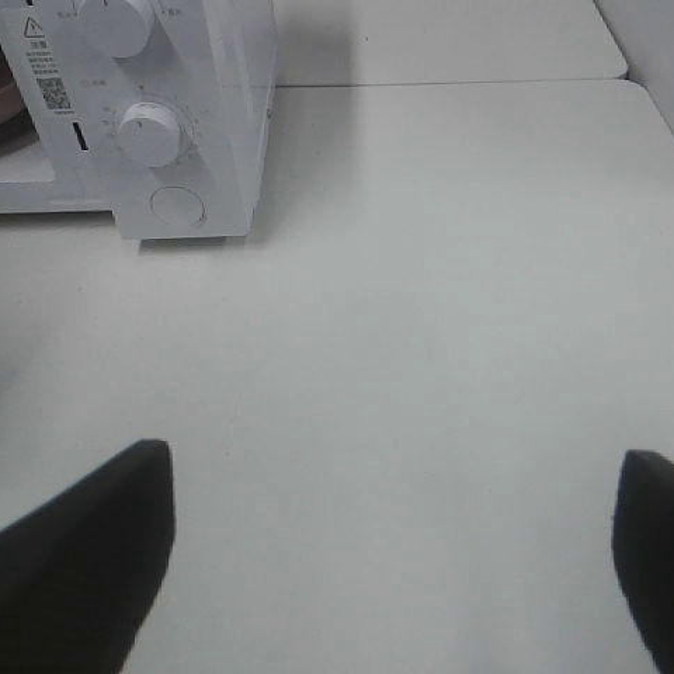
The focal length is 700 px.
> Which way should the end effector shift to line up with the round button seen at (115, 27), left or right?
left
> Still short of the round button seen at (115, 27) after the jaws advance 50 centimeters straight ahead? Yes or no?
no
